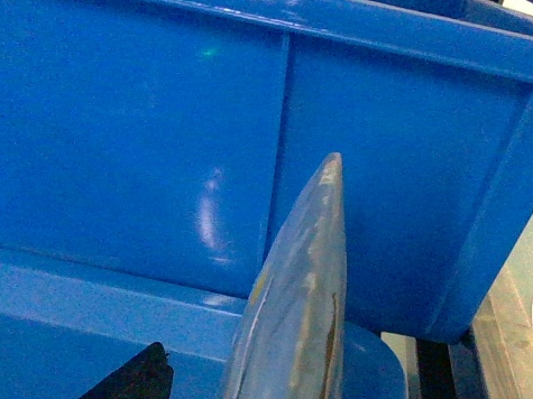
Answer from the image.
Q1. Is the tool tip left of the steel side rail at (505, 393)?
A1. Yep.

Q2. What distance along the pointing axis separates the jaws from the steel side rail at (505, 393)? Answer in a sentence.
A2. In the pointing direction, the distance still to close between the jaws and the steel side rail at (505, 393) is 9.5 centimetres.

